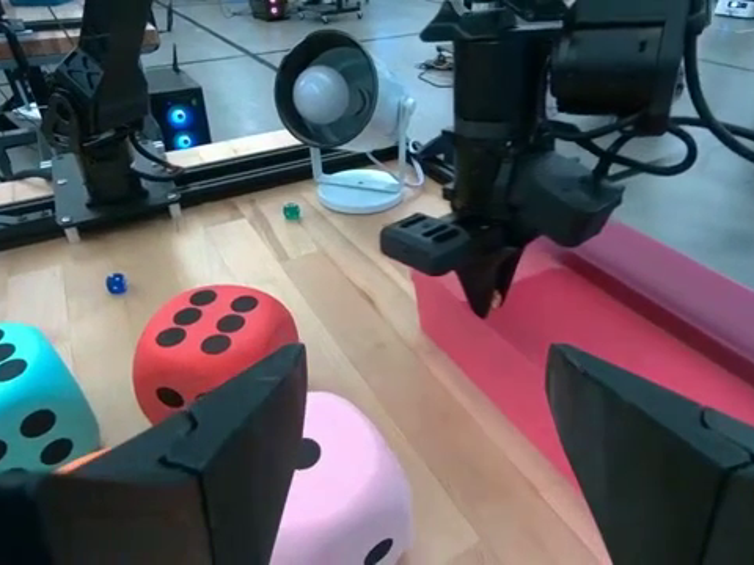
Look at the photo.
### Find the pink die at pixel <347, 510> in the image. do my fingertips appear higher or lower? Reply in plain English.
The fingertips are higher in the image.

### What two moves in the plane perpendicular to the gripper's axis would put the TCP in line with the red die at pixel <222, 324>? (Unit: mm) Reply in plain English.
In gripper coordinates, pointing the fingers straight at the red die at pixel <222, 324> calls for a shift of 109 millimetres to the left and 77 millimetres down.

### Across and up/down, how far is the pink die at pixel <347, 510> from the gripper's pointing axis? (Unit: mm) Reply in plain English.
It's 26 millimetres to the left and 108 millimetres down in the gripper's frame.

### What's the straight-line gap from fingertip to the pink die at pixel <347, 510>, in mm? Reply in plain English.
My estimate: 130 millimetres.

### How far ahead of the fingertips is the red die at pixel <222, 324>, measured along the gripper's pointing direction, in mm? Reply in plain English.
Roughly 180 millimetres ahead of the tips.

